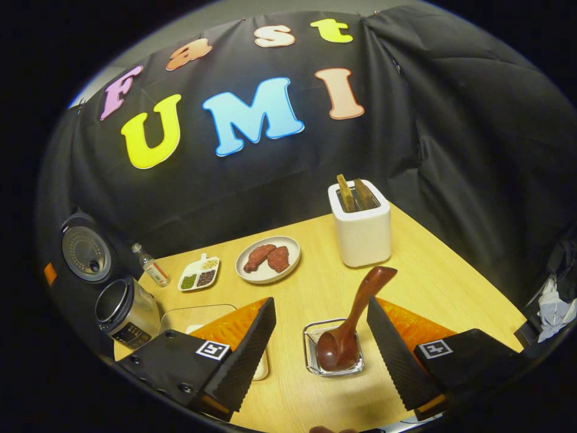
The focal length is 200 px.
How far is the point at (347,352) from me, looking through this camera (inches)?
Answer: It's 7.2 in away.
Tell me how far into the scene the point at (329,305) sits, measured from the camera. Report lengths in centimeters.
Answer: Estimated at 37.6 cm.
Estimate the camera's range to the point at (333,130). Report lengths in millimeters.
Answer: Roughly 726 mm from the viewpoint.
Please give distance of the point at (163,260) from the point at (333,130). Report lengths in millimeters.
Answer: Roughly 1047 mm in a straight line.
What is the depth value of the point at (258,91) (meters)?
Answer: Looks like 0.617 m.
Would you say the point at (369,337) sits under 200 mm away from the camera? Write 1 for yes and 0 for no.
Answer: 0
